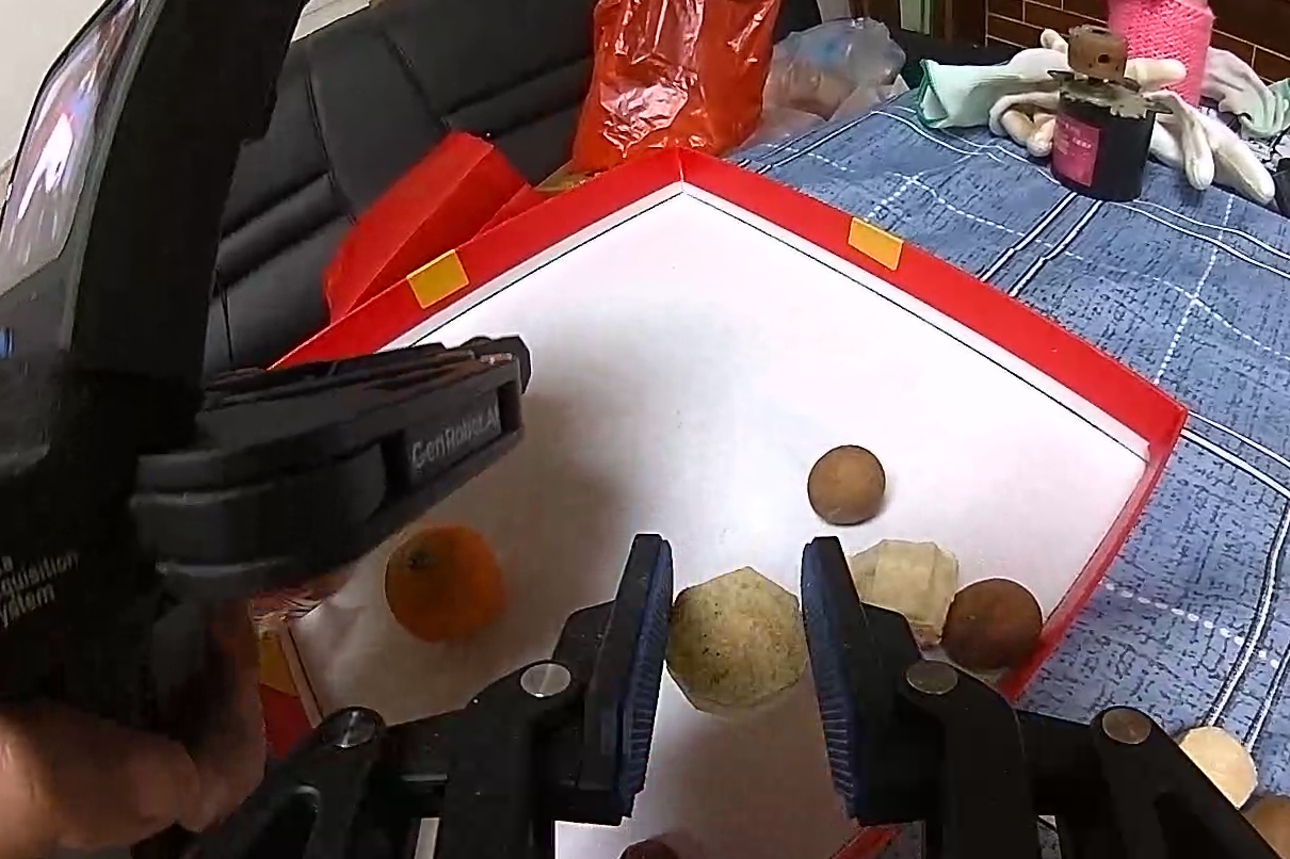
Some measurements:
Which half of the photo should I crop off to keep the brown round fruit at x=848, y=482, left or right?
left

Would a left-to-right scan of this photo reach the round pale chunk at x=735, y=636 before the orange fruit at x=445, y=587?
no

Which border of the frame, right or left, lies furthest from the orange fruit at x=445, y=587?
right

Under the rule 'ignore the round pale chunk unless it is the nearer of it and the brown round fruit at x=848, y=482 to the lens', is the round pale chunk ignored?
no

